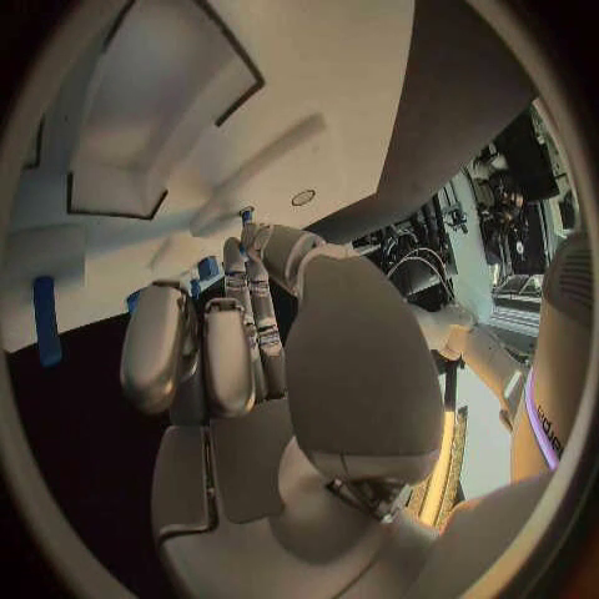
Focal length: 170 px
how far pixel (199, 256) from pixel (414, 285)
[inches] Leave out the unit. 60.7
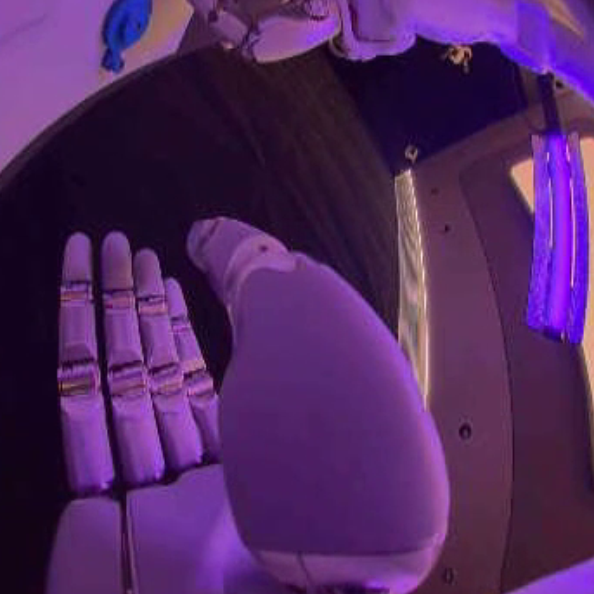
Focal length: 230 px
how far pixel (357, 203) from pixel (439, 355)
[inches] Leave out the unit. 43.0
